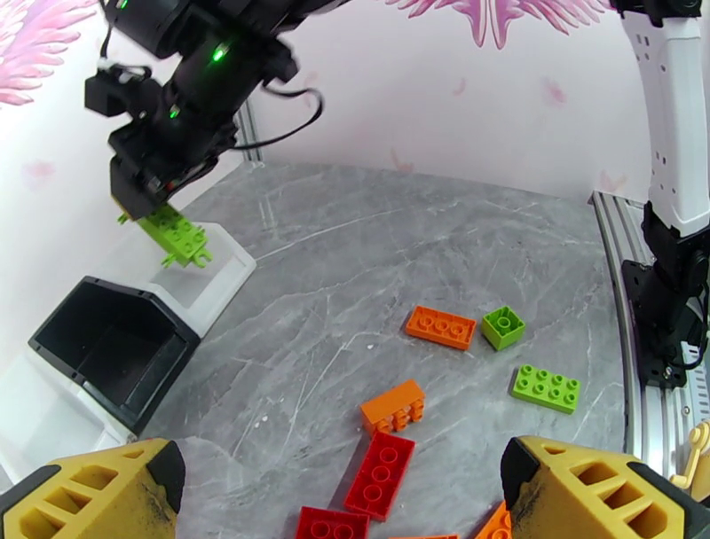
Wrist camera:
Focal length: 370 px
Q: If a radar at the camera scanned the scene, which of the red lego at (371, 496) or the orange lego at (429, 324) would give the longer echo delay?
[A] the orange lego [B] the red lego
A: [A] the orange lego
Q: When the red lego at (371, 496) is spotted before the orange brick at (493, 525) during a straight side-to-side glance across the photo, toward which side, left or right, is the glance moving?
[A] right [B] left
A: [A] right
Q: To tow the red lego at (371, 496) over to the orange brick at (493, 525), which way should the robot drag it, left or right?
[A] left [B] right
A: [B] right
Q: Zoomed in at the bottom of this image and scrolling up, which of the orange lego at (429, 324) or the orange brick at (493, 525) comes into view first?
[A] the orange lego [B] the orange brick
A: [B] the orange brick
